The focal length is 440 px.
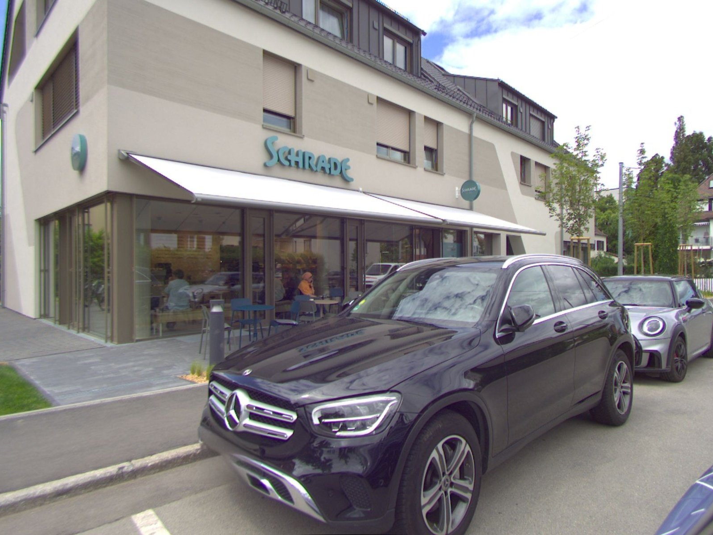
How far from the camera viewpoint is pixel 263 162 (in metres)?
10.00

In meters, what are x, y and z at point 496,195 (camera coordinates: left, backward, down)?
(-5.65, -17.83, -2.77)

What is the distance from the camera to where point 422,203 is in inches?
484

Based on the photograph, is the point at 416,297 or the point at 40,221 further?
the point at 40,221

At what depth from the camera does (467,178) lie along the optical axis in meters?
16.2

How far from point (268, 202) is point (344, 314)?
123 inches

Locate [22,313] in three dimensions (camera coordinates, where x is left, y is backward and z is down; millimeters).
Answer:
(10122, -13403, 1350)

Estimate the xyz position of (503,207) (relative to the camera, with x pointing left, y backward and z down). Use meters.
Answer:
(-6.13, -18.34, -2.40)

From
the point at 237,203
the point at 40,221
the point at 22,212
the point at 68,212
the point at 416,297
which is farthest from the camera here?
the point at 22,212

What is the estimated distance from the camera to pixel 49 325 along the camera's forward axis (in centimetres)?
1067

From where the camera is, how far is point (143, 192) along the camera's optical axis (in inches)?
320

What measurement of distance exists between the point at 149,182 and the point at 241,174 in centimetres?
167

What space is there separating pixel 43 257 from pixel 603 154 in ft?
56.9

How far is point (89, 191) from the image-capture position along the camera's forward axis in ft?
27.8

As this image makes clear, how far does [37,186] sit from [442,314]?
1220 cm

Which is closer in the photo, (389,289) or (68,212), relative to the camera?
(389,289)

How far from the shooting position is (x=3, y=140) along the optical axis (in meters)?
15.7

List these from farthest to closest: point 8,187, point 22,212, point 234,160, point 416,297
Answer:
point 8,187 > point 22,212 > point 234,160 > point 416,297

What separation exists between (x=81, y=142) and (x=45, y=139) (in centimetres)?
358

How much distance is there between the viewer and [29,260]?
12734mm

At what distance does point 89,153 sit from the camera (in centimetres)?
847

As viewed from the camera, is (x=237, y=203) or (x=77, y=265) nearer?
(x=237, y=203)

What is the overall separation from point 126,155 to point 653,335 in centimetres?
857
